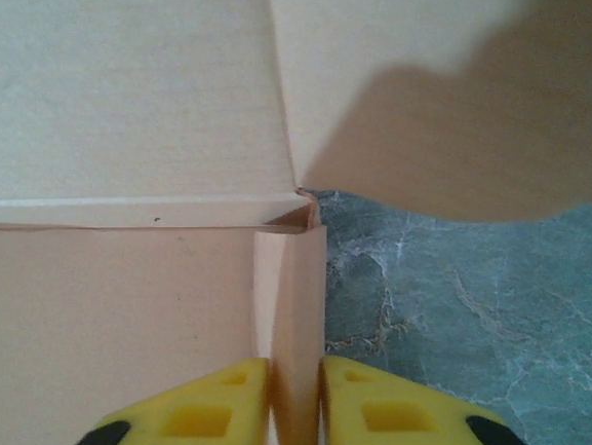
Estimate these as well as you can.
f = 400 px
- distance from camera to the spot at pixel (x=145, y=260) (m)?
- 0.126 metres
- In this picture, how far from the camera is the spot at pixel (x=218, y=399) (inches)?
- 2.8 inches
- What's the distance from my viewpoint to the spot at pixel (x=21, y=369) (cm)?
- 12.8 centimetres
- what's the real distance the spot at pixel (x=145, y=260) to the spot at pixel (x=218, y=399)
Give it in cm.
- 6.7 centimetres
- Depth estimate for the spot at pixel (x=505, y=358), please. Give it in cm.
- 11.5 centimetres
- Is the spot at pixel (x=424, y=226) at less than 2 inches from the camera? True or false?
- false
